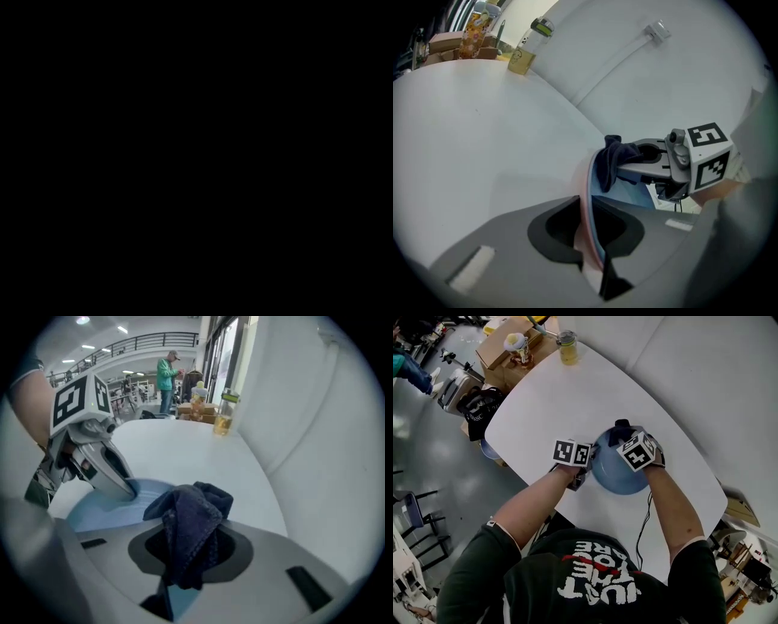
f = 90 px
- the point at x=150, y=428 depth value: 13.4 inches
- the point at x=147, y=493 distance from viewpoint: 5.2 inches
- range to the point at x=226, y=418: 12.2 inches
